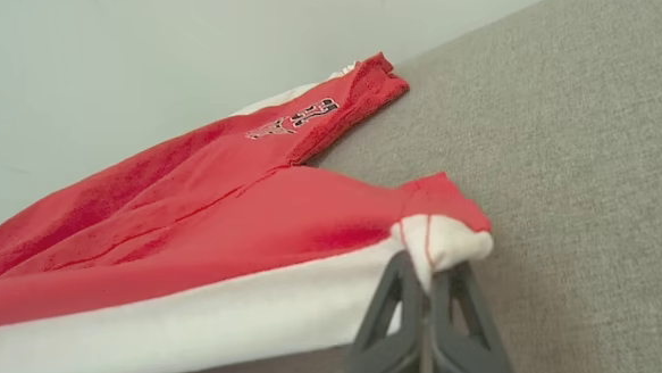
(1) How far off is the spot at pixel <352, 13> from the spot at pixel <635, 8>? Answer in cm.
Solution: 34
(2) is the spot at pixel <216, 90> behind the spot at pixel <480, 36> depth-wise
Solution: yes
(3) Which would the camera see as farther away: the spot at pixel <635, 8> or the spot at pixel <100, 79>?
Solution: spot at pixel <100, 79>
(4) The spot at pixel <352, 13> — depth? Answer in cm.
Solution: 57
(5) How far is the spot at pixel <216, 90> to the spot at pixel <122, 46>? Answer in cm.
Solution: 10
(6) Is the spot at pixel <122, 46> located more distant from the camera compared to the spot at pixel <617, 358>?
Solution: yes
